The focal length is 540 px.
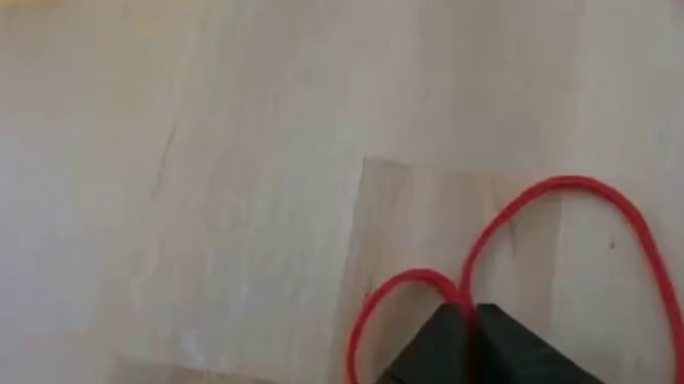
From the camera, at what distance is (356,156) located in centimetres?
10.5

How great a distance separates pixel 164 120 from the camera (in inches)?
4.30

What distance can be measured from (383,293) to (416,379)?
30mm

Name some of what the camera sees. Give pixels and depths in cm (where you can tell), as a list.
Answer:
- red rubber band (668, 290)
- table (217, 216): 10.4 cm

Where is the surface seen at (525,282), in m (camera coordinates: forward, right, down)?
(0.097, 0.035, 0.017)

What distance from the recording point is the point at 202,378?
0.10 m

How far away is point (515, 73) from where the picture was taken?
0.11 metres

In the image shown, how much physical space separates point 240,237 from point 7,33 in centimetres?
6.0

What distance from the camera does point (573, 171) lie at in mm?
100

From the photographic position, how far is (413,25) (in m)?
0.11

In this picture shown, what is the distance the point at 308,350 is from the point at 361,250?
0.02m

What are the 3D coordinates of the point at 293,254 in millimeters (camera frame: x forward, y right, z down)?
(102, -9, 12)

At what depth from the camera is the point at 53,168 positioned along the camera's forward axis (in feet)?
0.36

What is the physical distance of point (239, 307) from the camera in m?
0.10
